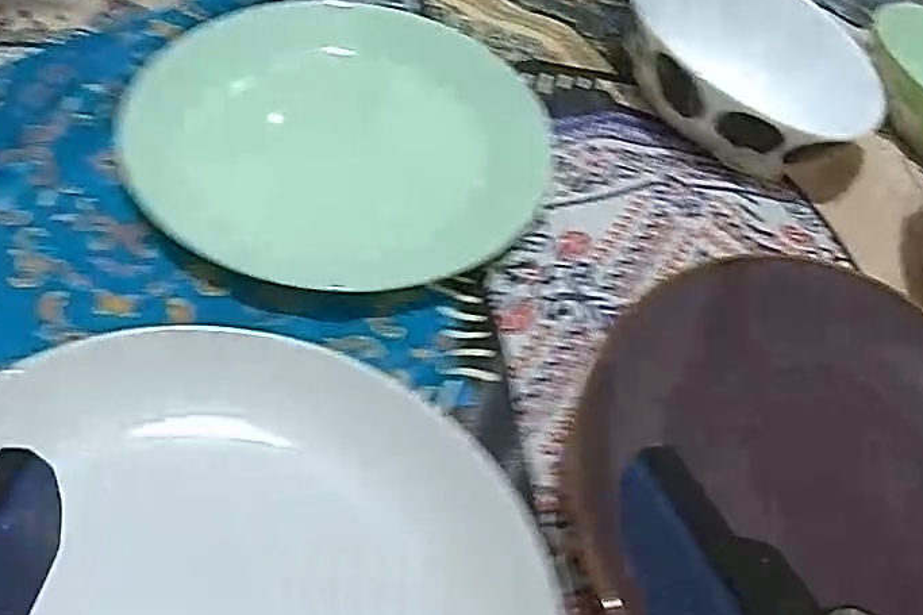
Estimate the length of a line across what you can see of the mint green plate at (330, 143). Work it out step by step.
True span ≈ 18.5 cm
Edges: (114, 147), (552, 147)
Span in the image = 552 - 114 = 438 px
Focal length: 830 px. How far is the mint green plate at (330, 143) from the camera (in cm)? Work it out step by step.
Depth = focal length * true span / span in the image = 830 * 18.5 / 438 = 35.1 cm
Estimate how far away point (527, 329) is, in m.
0.29
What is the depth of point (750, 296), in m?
0.28
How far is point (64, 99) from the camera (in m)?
0.35
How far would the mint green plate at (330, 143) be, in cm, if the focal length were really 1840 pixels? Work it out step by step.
Depth = focal length * true span / span in the image = 1840 * 18.5 / 438 = 77.7 cm
